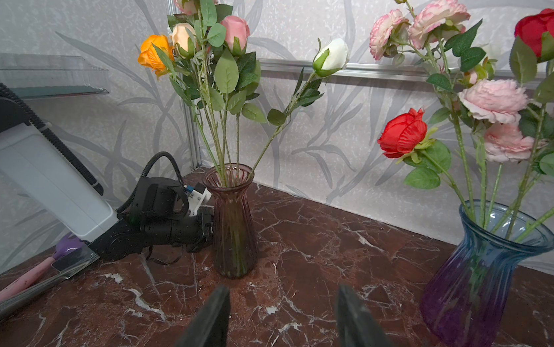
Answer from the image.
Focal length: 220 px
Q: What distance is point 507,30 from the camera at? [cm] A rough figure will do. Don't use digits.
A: Forty-two centimetres.
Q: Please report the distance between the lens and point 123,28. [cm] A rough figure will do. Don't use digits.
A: Sixty-six centimetres.
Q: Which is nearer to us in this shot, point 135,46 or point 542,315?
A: Point 542,315.
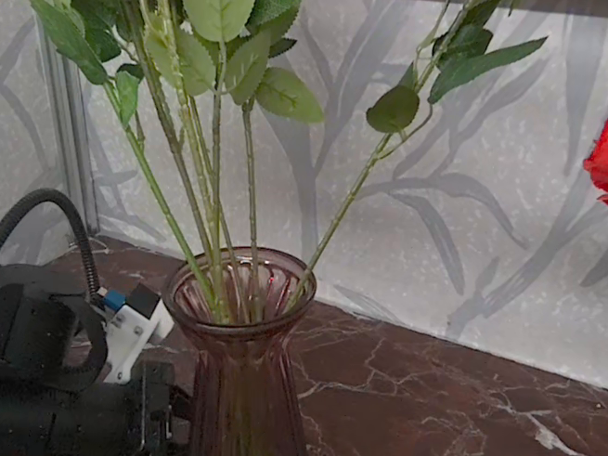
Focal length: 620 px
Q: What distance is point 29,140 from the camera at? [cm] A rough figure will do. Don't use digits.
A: Ninety-one centimetres.
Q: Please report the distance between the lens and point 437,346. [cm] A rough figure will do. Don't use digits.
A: Seventy-one centimetres.
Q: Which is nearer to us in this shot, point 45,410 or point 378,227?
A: Point 45,410.
